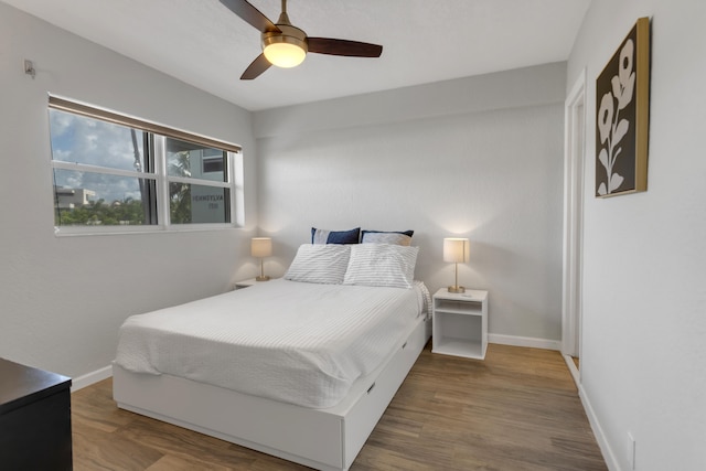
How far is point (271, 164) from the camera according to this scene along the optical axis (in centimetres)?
421

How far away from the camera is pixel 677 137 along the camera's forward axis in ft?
3.49

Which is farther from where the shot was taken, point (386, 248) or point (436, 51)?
point (386, 248)

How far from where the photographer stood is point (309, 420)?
1.61 m

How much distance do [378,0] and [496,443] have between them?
2.60m

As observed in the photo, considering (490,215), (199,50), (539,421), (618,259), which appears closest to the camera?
(618,259)

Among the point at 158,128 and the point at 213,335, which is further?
the point at 158,128

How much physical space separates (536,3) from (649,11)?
3.48ft

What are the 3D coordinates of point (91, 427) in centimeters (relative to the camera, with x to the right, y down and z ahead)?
(-152, 111, 198)

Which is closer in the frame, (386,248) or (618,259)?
(618,259)

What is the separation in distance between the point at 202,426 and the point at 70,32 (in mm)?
2774

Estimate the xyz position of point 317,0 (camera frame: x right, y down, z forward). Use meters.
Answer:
(-0.21, -1.41, 2.05)

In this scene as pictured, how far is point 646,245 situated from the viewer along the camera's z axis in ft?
4.17

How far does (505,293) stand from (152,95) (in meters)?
3.64

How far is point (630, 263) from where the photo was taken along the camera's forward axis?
1424 millimetres

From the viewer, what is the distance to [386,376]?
213cm

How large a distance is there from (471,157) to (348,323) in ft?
7.14

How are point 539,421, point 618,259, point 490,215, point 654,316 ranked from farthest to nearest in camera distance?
point 490,215 → point 539,421 → point 618,259 → point 654,316

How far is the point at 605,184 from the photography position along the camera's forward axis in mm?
1727

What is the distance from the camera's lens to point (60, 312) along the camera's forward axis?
7.80 feet

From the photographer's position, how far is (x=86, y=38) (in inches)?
97.7

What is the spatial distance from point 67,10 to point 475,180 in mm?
3315

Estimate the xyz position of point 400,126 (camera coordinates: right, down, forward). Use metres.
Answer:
(0.50, -1.14, 3.57)
